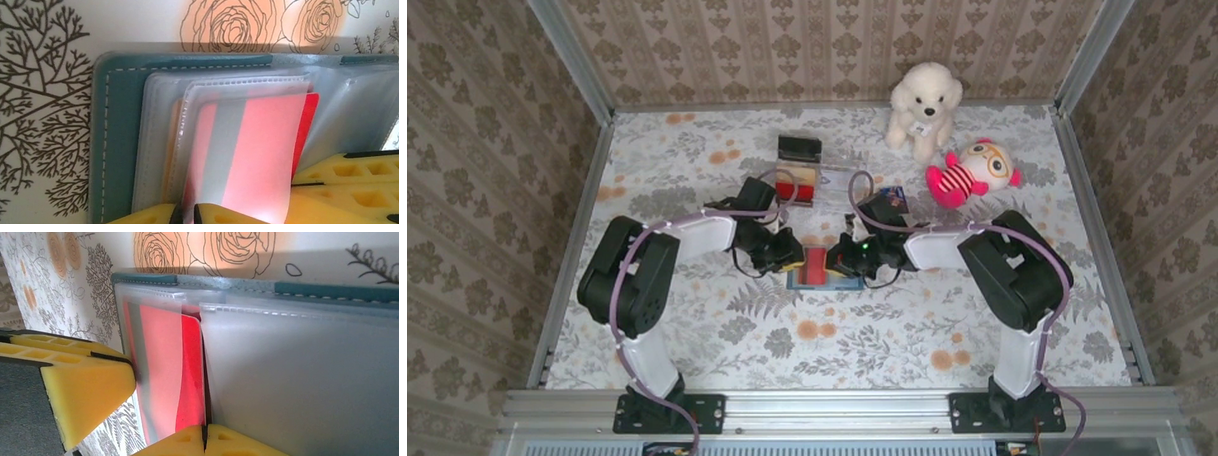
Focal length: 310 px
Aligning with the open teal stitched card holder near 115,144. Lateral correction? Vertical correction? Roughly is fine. 2 cm to the left, 3 cm up
